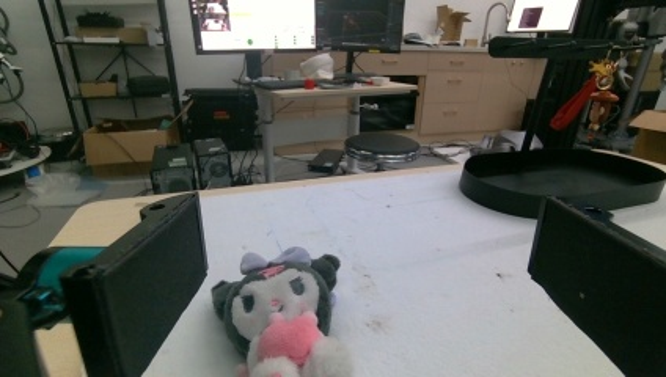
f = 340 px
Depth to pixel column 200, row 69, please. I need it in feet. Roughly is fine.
The camera is separated from pixel column 200, row 69 by 9 feet.
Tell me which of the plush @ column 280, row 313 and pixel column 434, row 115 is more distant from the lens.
Comparing pixel column 434, row 115 and the plush @ column 280, row 313, the more distant object is pixel column 434, row 115.
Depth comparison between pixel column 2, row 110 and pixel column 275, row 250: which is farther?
Depth comparison of pixel column 2, row 110 and pixel column 275, row 250: the farther is pixel column 2, row 110.
